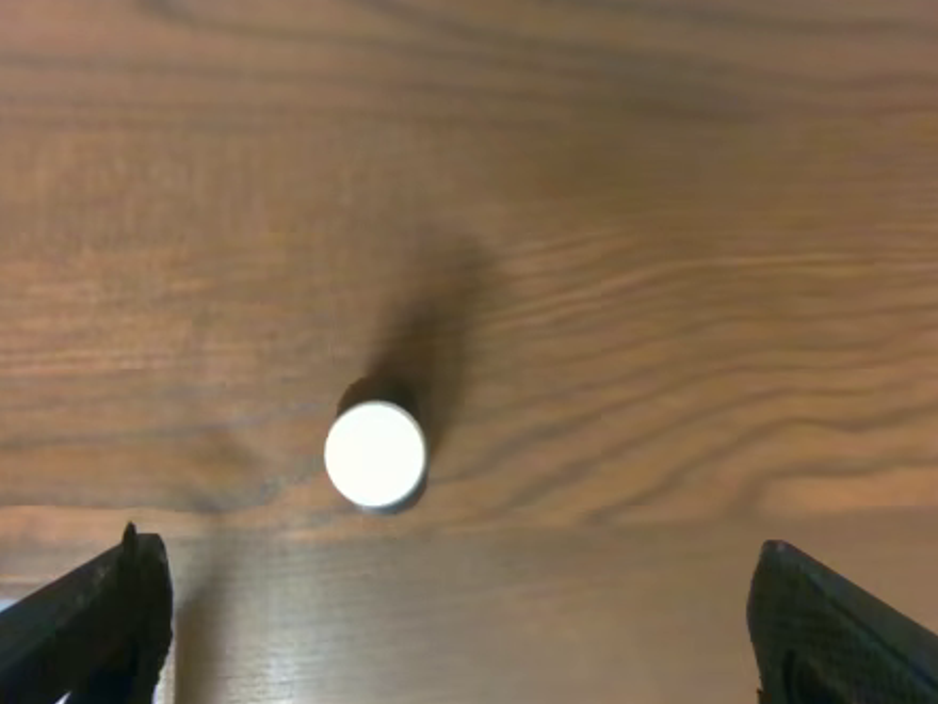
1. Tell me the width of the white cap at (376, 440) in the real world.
about 3.0 cm
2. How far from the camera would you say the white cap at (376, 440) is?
about 20.9 cm
